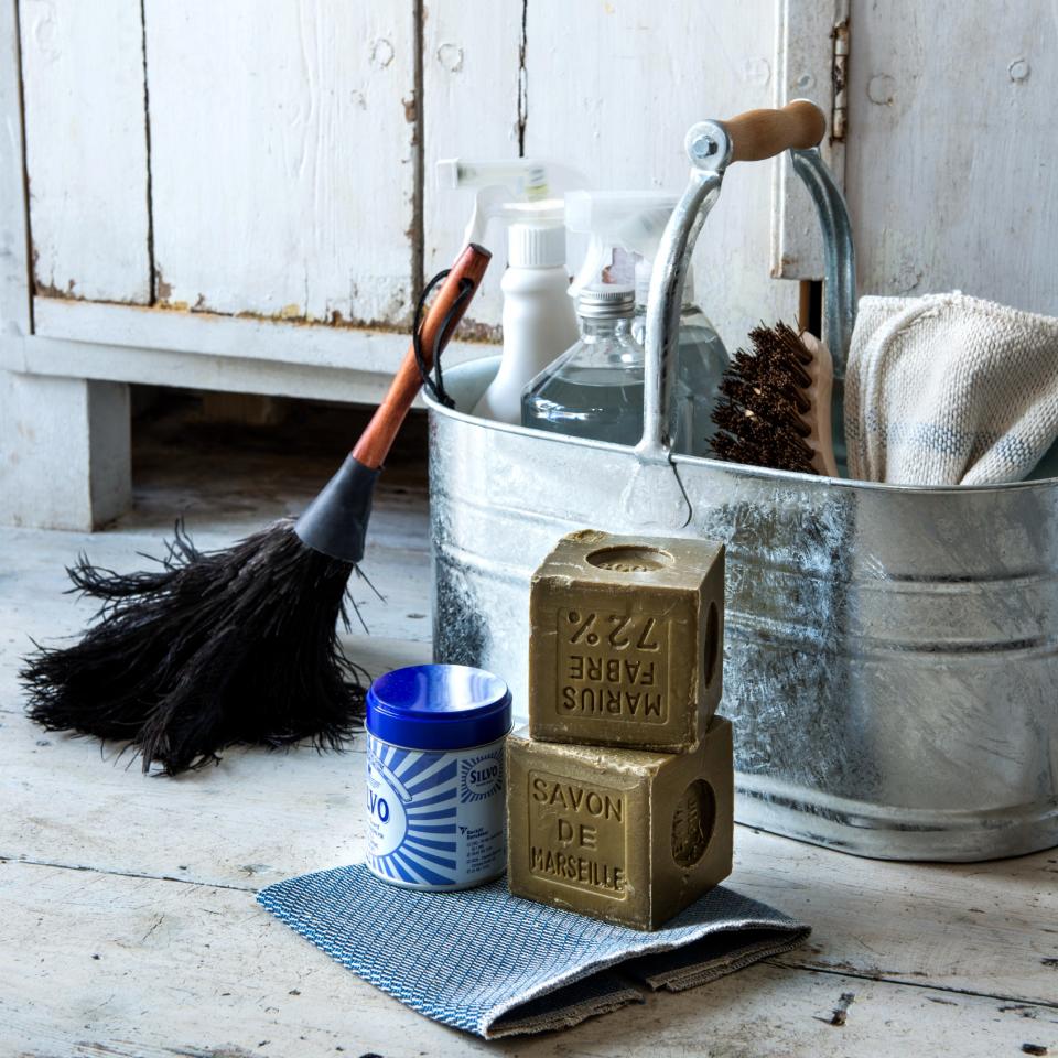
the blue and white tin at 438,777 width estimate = 7 cm.
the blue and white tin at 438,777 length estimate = 11 cm.
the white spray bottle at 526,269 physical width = 6 cm.
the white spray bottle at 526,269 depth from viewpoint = 140 cm.
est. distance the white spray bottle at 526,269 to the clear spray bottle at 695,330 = 11 cm.
